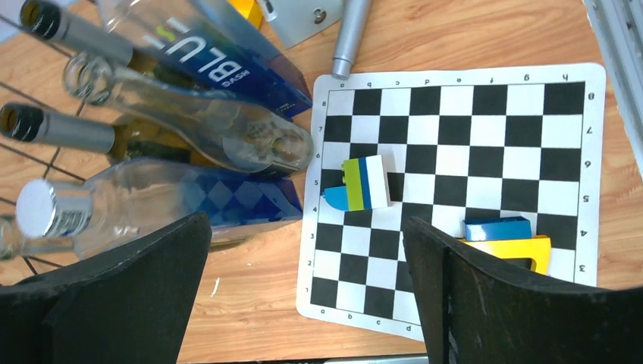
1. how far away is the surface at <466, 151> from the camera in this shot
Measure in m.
0.390 m
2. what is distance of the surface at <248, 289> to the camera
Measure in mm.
479 mm
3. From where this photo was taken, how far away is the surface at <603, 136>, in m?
0.346 m
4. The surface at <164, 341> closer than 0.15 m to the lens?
Yep
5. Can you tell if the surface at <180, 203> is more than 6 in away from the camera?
Yep
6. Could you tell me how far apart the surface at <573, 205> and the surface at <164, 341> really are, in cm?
40.9 cm
